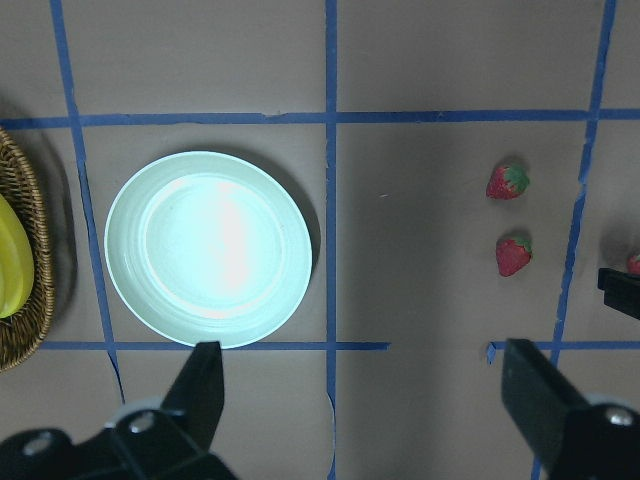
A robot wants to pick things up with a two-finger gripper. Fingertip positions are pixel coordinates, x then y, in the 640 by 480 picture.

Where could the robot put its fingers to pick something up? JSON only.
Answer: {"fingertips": [[484, 253], [534, 255]]}

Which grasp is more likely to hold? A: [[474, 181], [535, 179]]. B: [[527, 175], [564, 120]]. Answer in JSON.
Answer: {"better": "A", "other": "finger_hits_object"}

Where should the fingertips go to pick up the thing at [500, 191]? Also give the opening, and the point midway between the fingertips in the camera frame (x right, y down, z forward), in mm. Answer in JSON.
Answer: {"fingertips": [[487, 208], [521, 155]], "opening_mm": 56, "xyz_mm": [162, -52, 432]}

